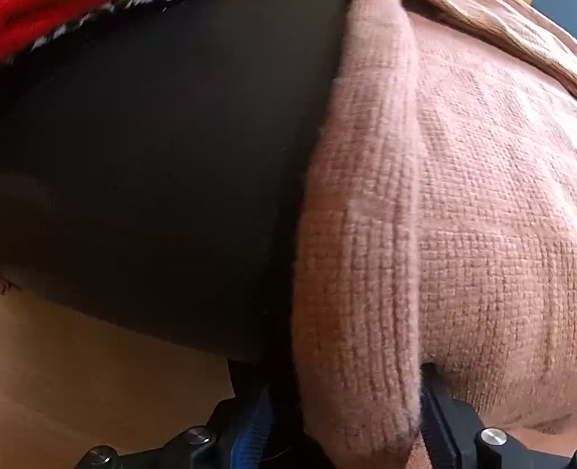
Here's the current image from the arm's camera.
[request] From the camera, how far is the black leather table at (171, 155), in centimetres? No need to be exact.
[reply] 12 centimetres.
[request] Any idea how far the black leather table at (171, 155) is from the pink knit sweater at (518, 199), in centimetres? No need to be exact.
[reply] 13 centimetres.
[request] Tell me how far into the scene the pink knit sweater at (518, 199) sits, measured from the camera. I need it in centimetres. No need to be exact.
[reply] 10 centimetres.
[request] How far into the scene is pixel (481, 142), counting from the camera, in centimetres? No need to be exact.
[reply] 12 centimetres.
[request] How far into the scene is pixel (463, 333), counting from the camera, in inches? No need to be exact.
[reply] 3 inches.
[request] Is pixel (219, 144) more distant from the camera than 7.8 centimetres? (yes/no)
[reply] Yes.
